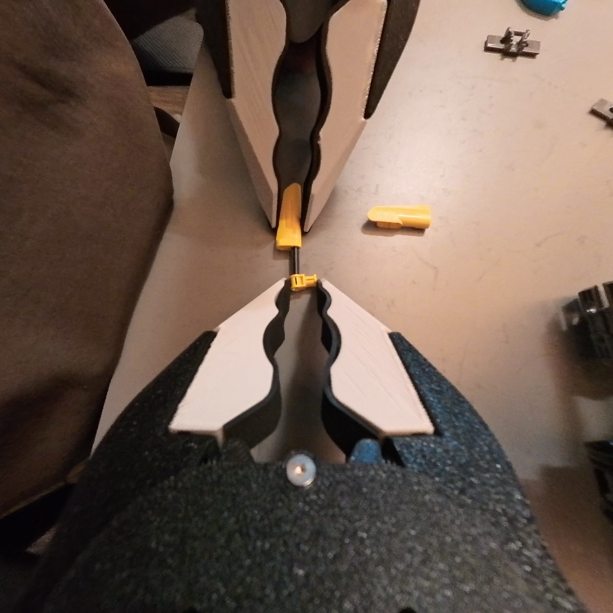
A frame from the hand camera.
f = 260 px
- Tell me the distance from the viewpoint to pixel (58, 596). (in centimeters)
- Somewhere near 3.9 centimeters.
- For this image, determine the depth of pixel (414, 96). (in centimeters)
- The depth is 18.6 centimeters.
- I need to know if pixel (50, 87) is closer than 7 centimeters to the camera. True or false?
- false
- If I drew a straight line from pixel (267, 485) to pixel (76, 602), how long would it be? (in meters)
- 0.030 meters or so.
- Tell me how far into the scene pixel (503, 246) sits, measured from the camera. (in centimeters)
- It's roughly 15.9 centimeters from the lens.
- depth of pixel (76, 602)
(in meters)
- It's 0.037 meters away.
